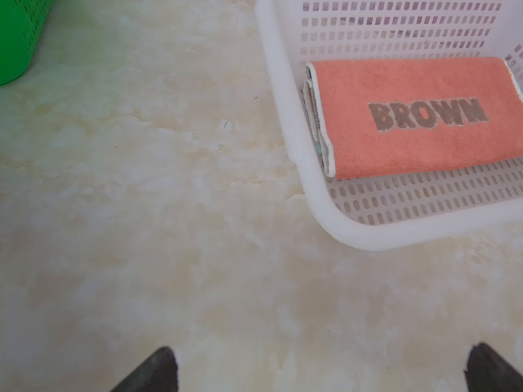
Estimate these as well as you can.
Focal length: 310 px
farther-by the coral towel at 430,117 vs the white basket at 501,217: 145 millimeters
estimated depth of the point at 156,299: 253 millimeters
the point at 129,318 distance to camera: 248 millimeters
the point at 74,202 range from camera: 290 millimeters
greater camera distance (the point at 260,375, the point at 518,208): The point at 260,375
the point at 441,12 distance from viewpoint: 315 millimeters
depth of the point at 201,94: 347 millimeters
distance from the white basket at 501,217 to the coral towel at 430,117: 177 millimeters
